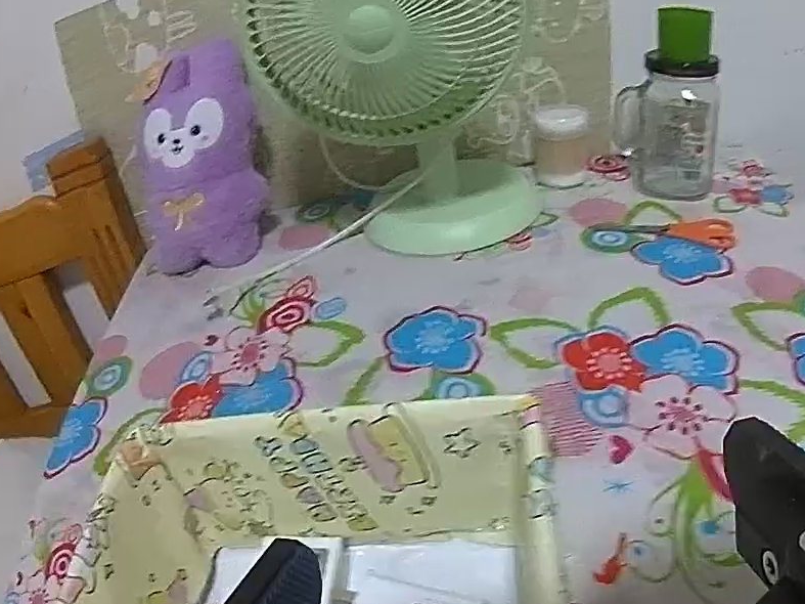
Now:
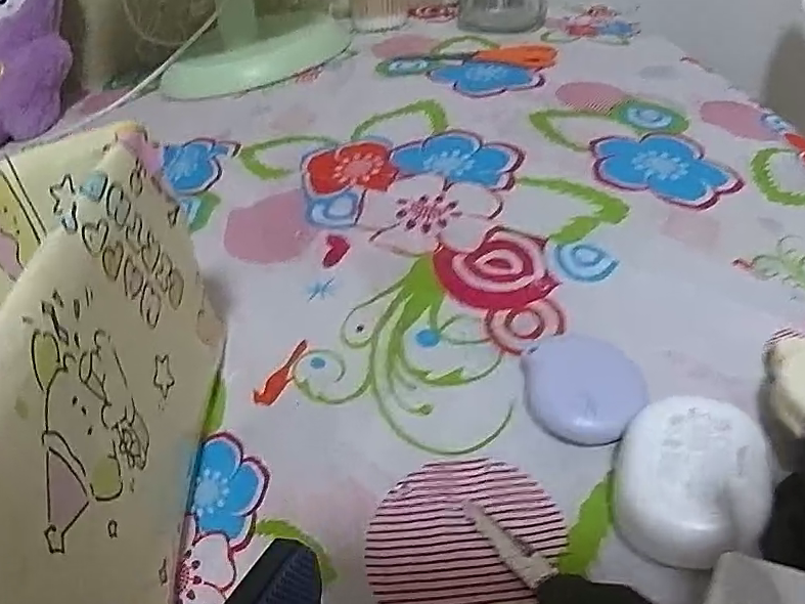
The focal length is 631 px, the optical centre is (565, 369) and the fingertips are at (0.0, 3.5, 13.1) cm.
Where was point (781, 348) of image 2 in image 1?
out of view
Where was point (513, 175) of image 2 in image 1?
[736, 377]
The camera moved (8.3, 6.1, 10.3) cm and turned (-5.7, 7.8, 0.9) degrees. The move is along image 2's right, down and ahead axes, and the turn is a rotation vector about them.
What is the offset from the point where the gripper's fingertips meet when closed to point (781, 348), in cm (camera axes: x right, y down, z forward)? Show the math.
Match in image 1: out of view, so can't triangulate
Depth ≈ 21.7 cm
Right of the camera ≈ 7.8 cm
Down from the camera ≈ -0.8 cm
From the fingertips = (right, down, depth) − fingertips = (7.8, -0.8, 21.7) − (0.0, 3.5, 13.1) = (7.8, -4.3, 8.6) cm
Between the fingers? no
